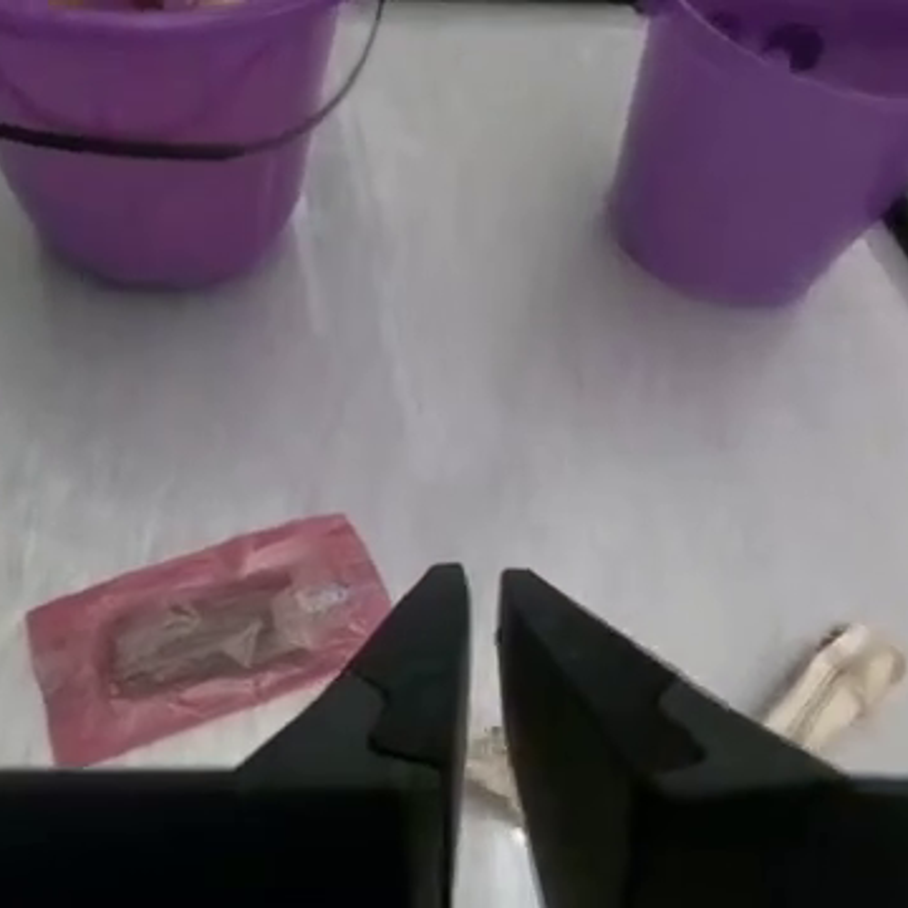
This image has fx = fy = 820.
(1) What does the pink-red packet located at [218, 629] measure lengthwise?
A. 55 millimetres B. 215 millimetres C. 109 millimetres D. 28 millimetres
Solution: C. 109 millimetres
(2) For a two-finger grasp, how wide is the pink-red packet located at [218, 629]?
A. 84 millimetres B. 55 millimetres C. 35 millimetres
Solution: B. 55 millimetres
